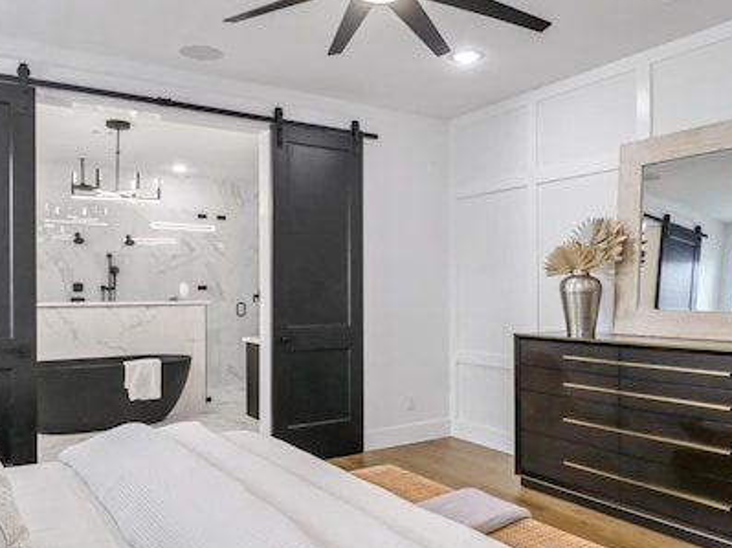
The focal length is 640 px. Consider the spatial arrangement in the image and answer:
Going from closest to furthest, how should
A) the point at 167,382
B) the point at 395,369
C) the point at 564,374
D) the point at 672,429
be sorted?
the point at 672,429, the point at 564,374, the point at 395,369, the point at 167,382

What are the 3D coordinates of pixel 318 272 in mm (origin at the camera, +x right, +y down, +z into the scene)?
(-331, -10, 4563)

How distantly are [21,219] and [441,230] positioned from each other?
2.94 metres

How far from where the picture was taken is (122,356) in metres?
6.48

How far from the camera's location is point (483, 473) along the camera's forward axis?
4082mm

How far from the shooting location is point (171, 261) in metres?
8.15

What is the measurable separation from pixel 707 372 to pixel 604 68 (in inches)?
81.2

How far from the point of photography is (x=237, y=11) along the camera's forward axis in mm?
3291

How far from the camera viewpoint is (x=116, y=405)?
5639 mm

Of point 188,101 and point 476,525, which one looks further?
point 188,101

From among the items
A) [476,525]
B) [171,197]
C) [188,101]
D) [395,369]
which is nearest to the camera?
[476,525]

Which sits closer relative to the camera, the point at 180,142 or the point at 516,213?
the point at 516,213

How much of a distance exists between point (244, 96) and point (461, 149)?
1.76 meters

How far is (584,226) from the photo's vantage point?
3.84 metres

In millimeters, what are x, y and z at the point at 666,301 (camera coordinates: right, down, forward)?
(1668, 153, 3475)

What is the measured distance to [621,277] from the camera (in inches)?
147

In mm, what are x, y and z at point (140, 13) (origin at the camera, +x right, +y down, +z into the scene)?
(-1112, -1288, 3278)

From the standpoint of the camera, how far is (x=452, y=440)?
4.98 metres

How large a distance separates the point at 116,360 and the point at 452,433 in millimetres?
3065

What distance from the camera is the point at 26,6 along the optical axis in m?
3.21

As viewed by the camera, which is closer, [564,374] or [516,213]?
[564,374]

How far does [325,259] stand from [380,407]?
121 centimetres

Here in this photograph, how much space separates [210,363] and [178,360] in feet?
6.38
